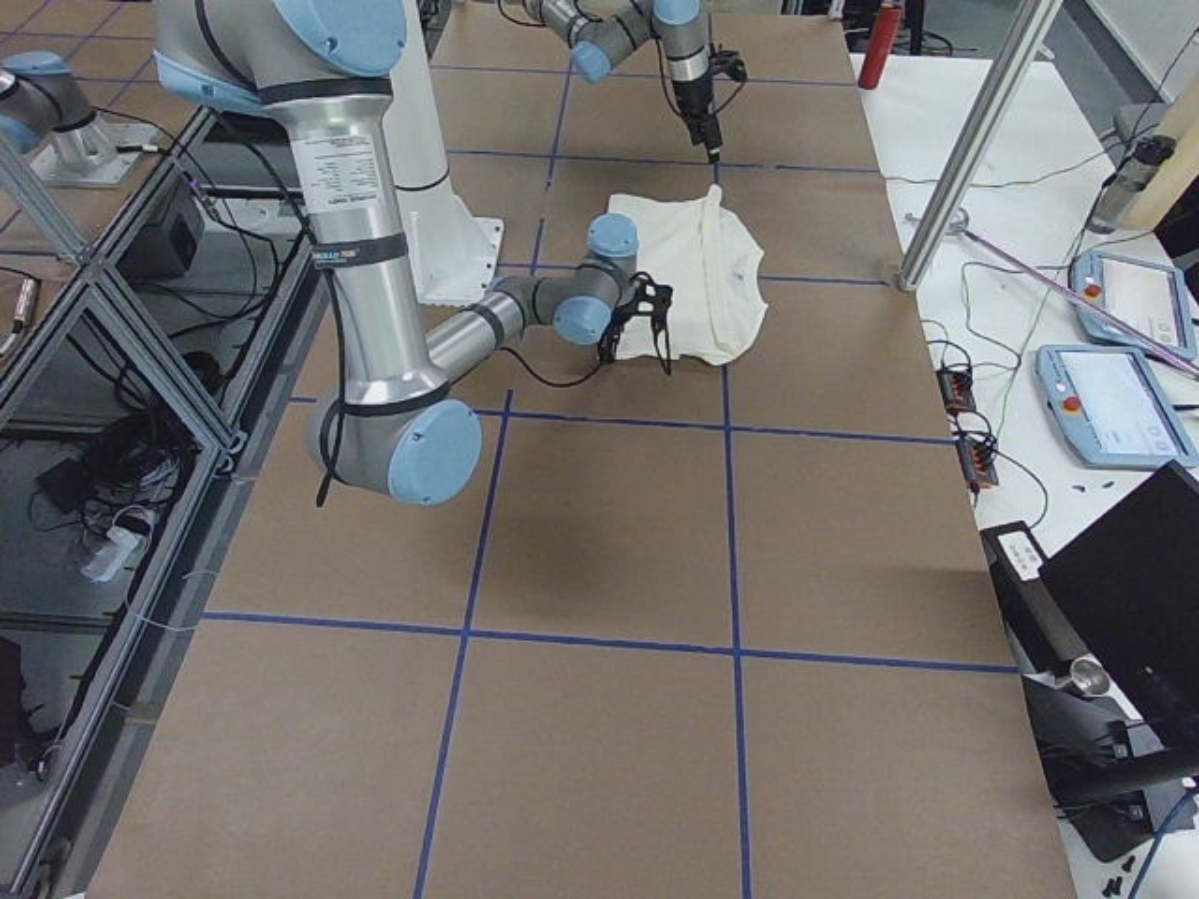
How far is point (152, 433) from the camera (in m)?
2.047
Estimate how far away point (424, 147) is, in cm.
121.5
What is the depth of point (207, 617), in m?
1.030
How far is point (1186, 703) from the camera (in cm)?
85.0
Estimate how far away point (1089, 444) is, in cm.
130.1
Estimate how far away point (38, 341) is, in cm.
142.2
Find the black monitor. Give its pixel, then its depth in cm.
(1121, 602), 88.1 cm
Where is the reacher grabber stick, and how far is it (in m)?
(962, 225), 1.693 m
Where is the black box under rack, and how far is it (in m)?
(163, 248), 2.411 m
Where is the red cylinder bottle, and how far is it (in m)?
(887, 29), 1.961 m
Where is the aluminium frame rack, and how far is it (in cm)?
(178, 287), 245.2 cm
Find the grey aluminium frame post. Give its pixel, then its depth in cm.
(969, 162), 118.5 cm
